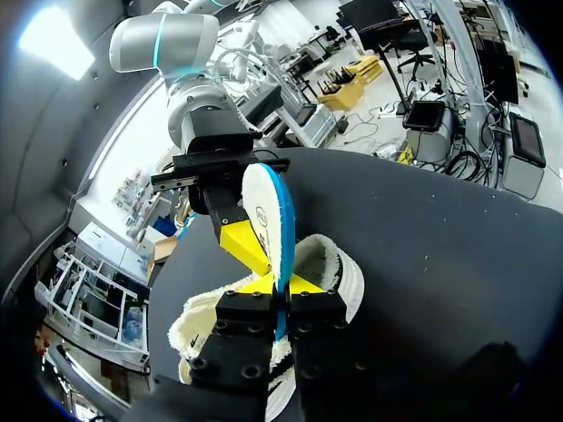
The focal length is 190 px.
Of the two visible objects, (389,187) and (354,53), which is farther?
(354,53)

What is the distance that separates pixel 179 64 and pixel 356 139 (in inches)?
62.28

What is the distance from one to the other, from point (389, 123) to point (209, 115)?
1.620 metres

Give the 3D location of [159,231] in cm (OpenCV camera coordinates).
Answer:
(-237.7, 42.5, 319.2)

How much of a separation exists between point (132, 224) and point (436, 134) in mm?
5035

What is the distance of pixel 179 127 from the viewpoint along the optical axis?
0.194 meters

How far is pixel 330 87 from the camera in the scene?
1782 millimetres

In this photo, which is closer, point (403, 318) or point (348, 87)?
point (403, 318)

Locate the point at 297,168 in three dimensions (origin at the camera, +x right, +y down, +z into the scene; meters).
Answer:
(0.028, -0.075, 0.333)

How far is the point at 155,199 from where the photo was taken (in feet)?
11.777

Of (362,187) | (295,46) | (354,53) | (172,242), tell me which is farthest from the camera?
(295,46)

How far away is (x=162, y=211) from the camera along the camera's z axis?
144.95 inches

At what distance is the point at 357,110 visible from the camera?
5.641 feet

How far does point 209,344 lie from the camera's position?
56 mm

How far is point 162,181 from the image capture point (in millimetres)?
136

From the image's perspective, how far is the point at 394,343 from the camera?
0.103 meters

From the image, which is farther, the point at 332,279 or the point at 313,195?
the point at 313,195

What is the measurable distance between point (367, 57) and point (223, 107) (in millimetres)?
2806

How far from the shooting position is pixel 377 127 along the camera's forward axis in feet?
4.533

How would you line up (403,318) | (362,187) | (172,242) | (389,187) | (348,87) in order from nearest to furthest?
(403,318) → (389,187) → (362,187) → (172,242) → (348,87)

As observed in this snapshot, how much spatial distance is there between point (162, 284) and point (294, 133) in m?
1.396

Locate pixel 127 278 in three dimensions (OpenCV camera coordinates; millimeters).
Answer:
(-2883, 1292, 2581)

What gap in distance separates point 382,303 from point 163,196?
4.459m
